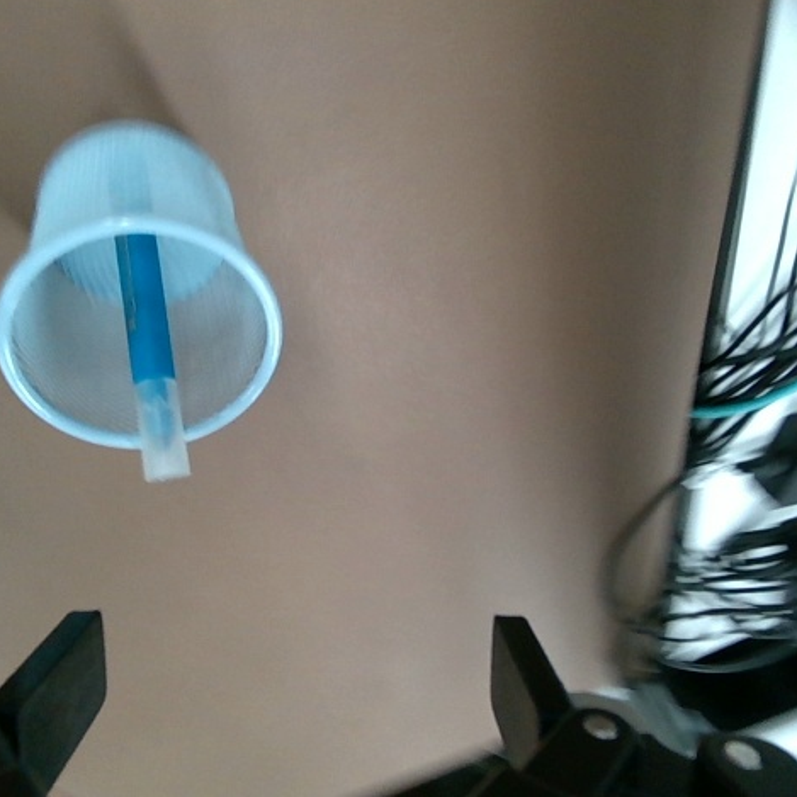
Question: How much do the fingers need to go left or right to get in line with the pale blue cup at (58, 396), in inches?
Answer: left 3.6 in

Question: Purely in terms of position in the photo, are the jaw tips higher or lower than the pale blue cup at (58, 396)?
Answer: lower

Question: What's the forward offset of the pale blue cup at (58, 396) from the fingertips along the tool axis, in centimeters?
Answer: 7.7 cm

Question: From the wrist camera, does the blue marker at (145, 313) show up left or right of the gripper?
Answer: left

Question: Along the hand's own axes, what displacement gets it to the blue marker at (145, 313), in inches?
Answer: left 2.4 in, up 3.1 in and forward 3.3 in

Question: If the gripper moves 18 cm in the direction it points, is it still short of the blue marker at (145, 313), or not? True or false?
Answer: false

